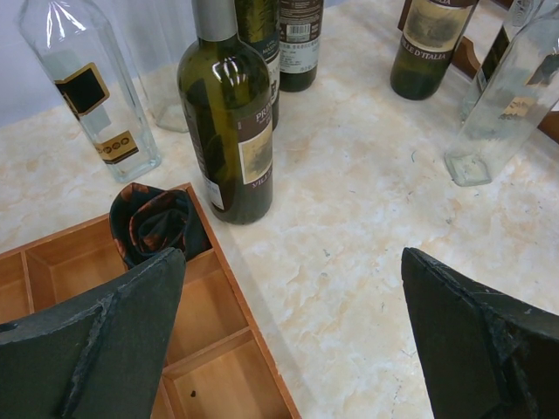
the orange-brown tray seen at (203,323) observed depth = 376 mm
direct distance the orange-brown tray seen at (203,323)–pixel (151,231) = 104 mm
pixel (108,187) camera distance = 468 mm
